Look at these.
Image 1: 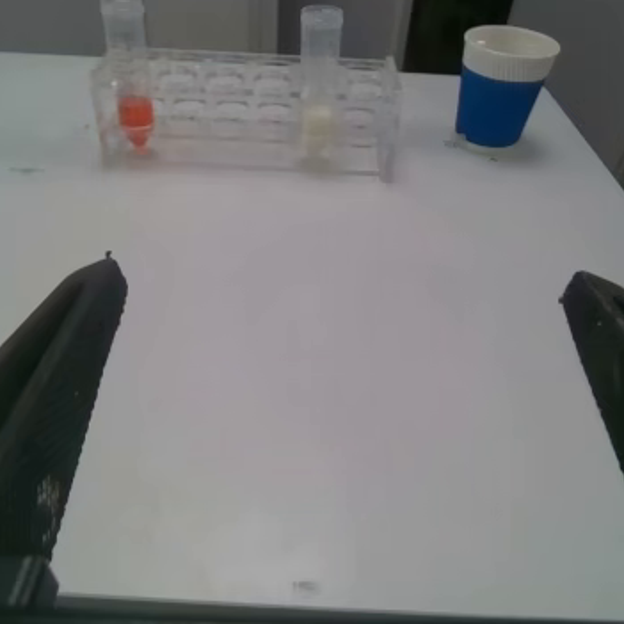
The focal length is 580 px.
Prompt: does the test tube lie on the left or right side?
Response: Left.

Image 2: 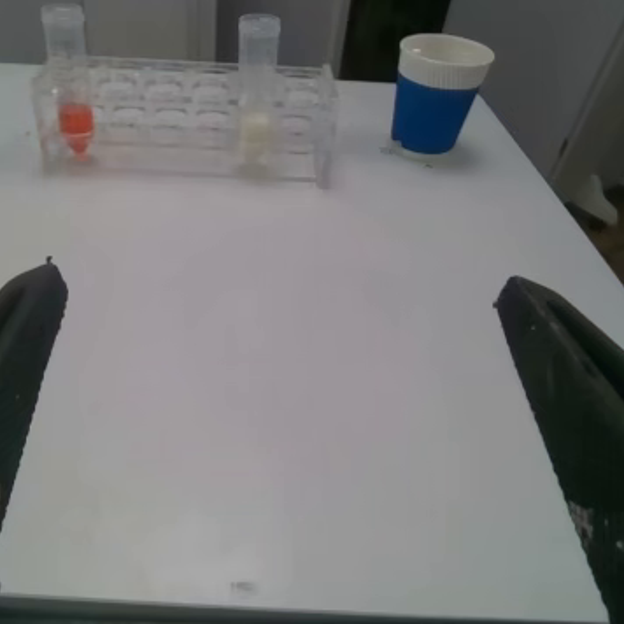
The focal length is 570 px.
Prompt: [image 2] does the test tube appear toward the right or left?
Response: Left.

